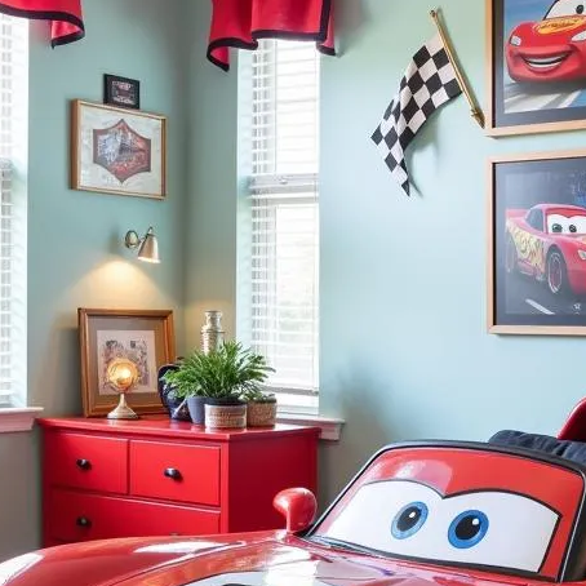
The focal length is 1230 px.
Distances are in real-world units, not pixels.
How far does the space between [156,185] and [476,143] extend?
143 cm

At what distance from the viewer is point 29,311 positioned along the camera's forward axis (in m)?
4.67

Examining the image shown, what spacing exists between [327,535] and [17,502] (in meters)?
2.09

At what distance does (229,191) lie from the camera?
513 centimetres

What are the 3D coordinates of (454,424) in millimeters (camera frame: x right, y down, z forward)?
(577, 466, 4344)

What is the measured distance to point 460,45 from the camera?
4408 mm

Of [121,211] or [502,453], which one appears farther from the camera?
[121,211]

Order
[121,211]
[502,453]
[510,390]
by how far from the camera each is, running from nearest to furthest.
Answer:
1. [502,453]
2. [510,390]
3. [121,211]

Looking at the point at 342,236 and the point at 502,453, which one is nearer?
the point at 502,453

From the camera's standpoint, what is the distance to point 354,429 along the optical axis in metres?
4.63

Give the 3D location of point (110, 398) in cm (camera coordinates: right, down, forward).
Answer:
(-70, 41, 483)

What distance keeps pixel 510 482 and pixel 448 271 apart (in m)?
1.87

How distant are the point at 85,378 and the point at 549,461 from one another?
8.33 feet

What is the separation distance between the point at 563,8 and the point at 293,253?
4.90ft

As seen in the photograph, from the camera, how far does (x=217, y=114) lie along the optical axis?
204 inches

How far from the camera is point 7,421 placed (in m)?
4.54

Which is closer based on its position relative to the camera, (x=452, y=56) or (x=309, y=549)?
(x=309, y=549)

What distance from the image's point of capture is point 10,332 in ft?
15.4

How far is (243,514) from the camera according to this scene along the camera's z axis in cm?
419

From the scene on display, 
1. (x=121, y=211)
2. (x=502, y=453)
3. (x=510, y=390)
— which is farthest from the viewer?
(x=121, y=211)

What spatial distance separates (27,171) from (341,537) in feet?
7.88

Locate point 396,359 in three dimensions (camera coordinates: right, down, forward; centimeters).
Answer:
(38, 24, 453)

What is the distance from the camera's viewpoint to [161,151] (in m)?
5.16
